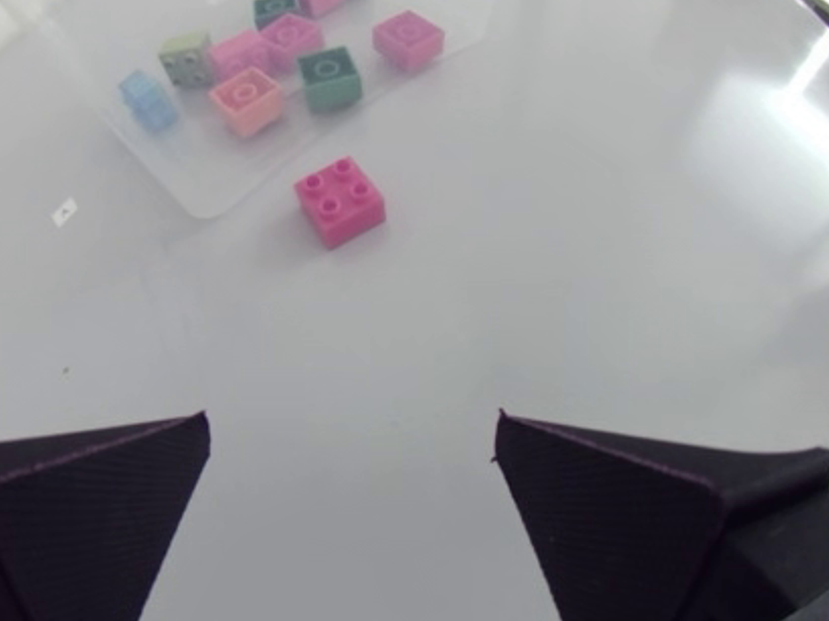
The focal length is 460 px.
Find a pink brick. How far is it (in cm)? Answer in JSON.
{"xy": [338, 201], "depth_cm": 20.0}
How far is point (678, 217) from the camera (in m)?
0.204
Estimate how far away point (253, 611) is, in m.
0.159
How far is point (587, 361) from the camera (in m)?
0.183
